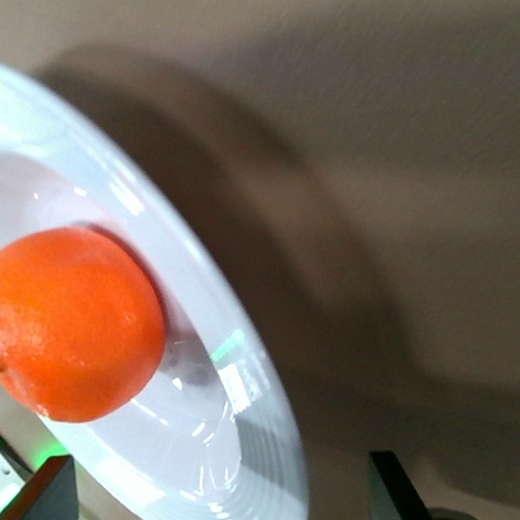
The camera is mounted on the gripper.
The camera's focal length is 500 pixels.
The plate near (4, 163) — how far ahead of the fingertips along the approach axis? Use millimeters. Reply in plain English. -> To be level with the plate near (4, 163), the gripper must still advance 18 millimeters.
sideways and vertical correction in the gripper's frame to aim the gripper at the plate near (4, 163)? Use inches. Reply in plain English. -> The sideways and vertical offset from the gripper's axis to the plate near (4, 163) is 3.0 inches left and 3.9 inches up.
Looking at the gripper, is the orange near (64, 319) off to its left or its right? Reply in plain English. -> In the photo, the orange near (64, 319) is found to the left of the gripper.
